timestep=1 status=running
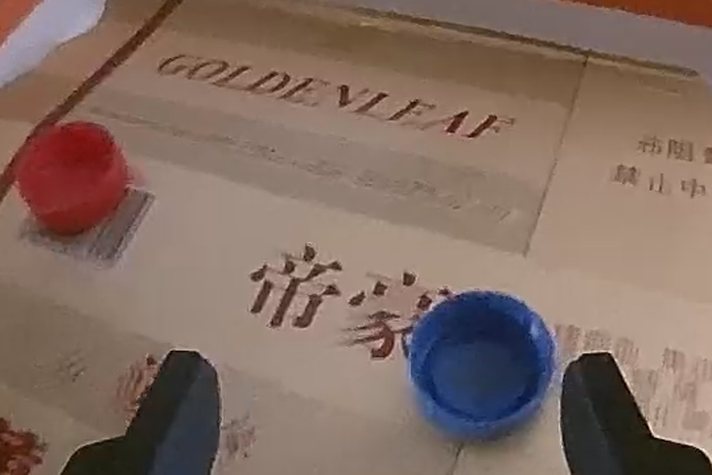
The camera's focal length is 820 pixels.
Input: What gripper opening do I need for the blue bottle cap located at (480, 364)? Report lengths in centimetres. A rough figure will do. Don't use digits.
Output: Three centimetres
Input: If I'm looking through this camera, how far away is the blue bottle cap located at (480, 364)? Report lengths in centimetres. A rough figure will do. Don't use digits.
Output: Seventeen centimetres
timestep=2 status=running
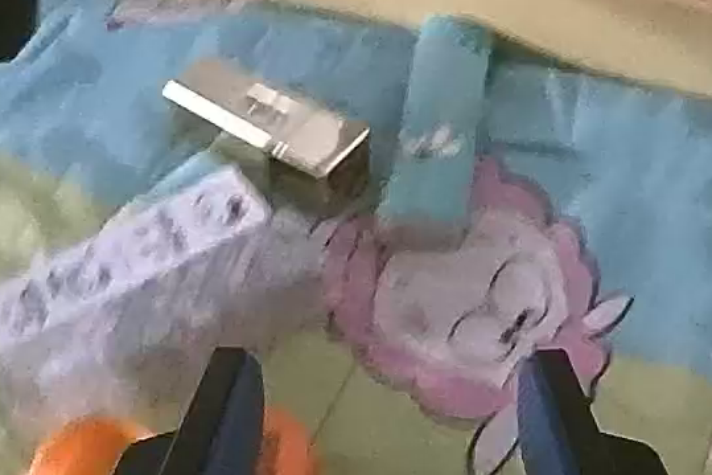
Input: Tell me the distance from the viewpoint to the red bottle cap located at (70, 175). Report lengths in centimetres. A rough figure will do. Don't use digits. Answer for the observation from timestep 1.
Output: Twenty-one centimetres
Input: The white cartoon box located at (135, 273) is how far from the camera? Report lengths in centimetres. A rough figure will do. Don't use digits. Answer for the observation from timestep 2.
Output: Eighteen centimetres
